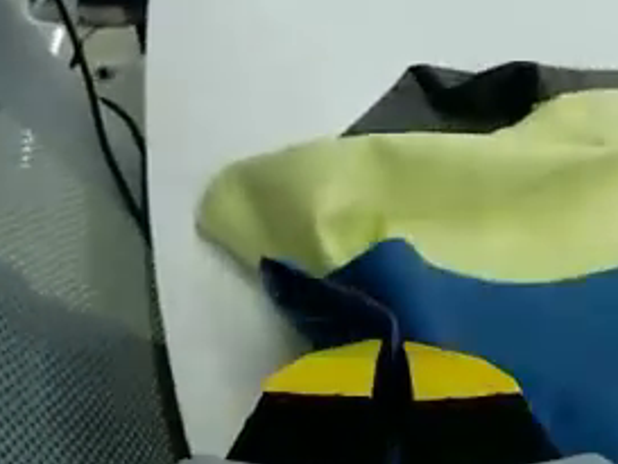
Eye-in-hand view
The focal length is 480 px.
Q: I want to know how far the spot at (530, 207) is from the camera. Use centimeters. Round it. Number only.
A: 22
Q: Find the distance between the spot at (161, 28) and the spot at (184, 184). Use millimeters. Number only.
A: 183
